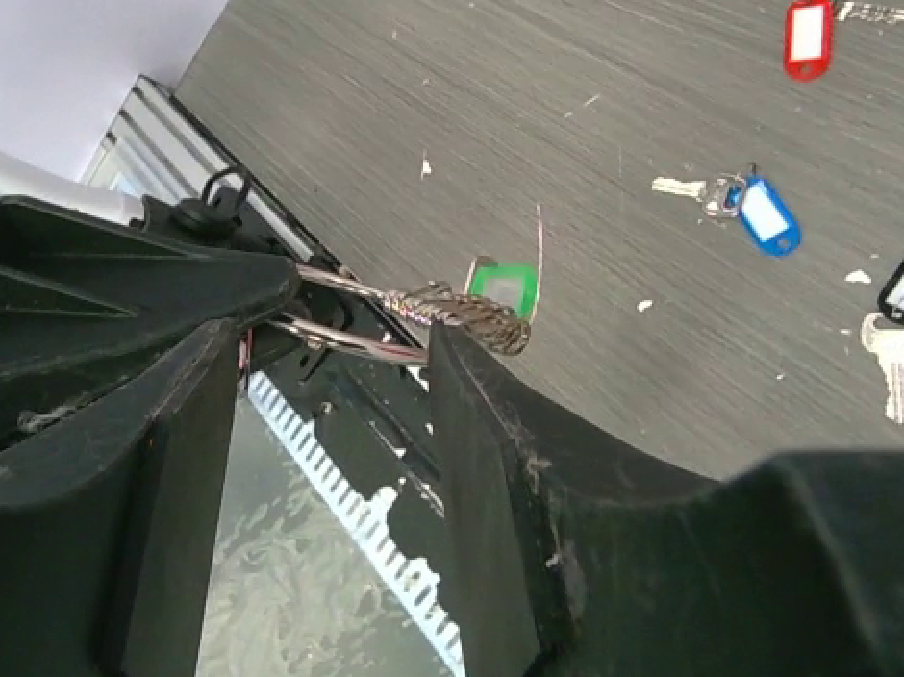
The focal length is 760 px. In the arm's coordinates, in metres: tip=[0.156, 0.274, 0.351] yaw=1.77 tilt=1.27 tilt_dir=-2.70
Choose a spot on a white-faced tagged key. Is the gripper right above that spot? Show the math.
White-faced tagged key: pixel (893, 345)
Spot straight below the gripper: (723, 436)
Error right in the picture ≈ 0.082 m
Error up in the picture ≈ 0.038 m
Picture right, in the arm's axes = (cos(yaw), sin(yaw)) = (cos(1.77), sin(1.77)) = (-0.198, 0.980)
Picture up, in the arm's axes = (-sin(yaw), cos(yaw)) = (-0.980, -0.198)
Move = error right × picture right + error up × picture up = 0.082 × (-0.198, 0.980) + 0.038 × (-0.980, -0.198) = (-0.053, 0.073) m
Target = tip + move = (0.156, 0.274) + (-0.053, 0.073) = (0.103, 0.347) m
Distance to move = √((-0.053)² + 0.073²) = 0.090 m
Lined up (within 0.02 m)? 0.090 ≥ 0.02, so no
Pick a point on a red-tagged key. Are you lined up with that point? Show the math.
Red-tagged key: pixel (810, 14)
Spot straight below the gripper: (723, 436)
Error right in the picture ≈ 0.080 m
Error up in the picture ≈ 0.220 m
Picture right, in the arm's axes = (cos(yaw), sin(yaw)) = (cos(1.77), sin(1.77)) = (-0.198, 0.980)
Picture up, in the arm's axes = (-sin(yaw), cos(yaw)) = (-0.980, -0.198)
Move = error right × picture right + error up × picture up = 0.080 × (-0.198, 0.980) + 0.220 × (-0.980, -0.198) = (-0.231, 0.035) m
Target = tip + move = (0.156, 0.274) + (-0.231, 0.035) = (-0.075, 0.309) m
Distance to move = √((-0.231)² + 0.035²) = 0.234 m
Lined up (within 0.02 m)? 0.234 ≥ 0.02, so no
